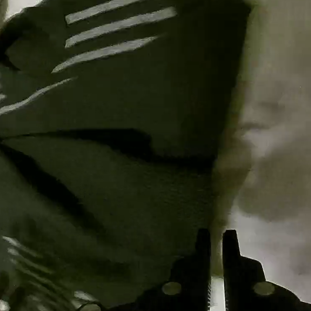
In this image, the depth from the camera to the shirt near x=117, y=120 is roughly 18.9 cm.
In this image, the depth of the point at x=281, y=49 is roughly 12.6 cm.
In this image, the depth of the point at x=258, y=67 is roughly 13.5 cm.
